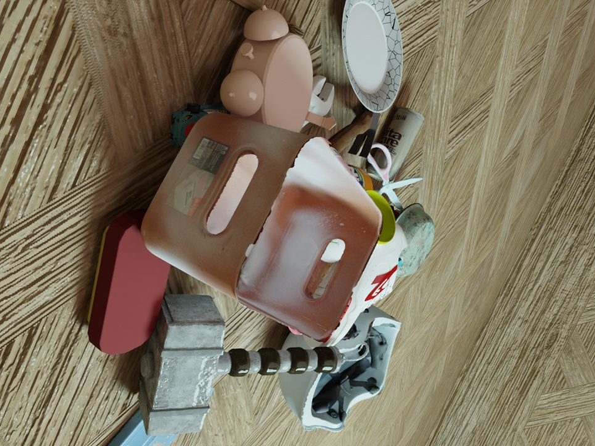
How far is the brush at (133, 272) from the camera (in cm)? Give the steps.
Edges: (142, 208), (116, 354)
True size across the view ≈ 16.9 cm
Apparent size = √((142 - 116)² + (354 - 208)²) = 148 px
Focal length ≈ 570 px
Distance = focal length · true size / apparent size = 570 · 16.9 / 148 = 65.1 cm
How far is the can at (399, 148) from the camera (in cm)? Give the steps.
Edges: (411, 109), (375, 179)
True size across the view ≈ 14.4 cm
Apparent size = √((411 - 375)² + (179 - 109)²) = 79 px
Distance = focal length · true size / apparent size = 570 · 14.4 / 79 = 103.9 cm
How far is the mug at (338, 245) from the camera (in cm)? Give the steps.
Edges: (377, 191), (327, 262)
True size across the view ≈ 12.8 cm
Apparent size = √((377 - 327)² + (262 - 191)²) = 87 px
Distance = focal length · true size / apparent size = 570 · 12.8 / 87 = 83.9 cm
